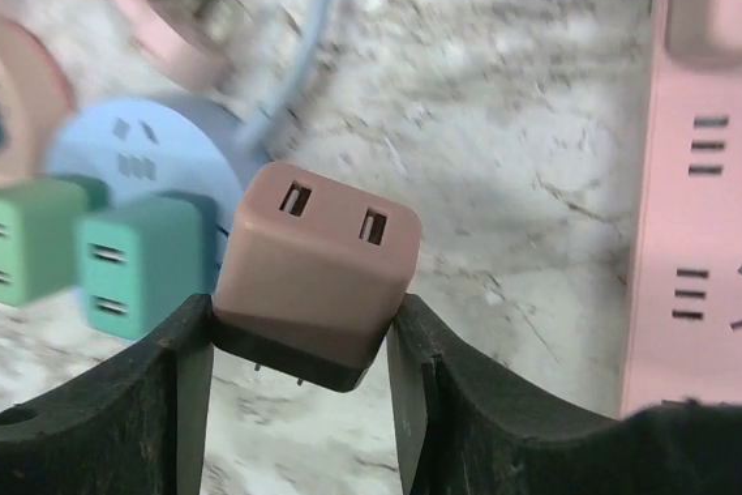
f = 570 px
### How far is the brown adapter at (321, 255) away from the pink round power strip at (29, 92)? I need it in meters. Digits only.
0.191

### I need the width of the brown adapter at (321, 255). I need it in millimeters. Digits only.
39

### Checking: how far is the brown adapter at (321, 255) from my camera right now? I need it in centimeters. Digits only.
11.7

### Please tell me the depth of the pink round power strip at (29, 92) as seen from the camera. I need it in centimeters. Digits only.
24.2

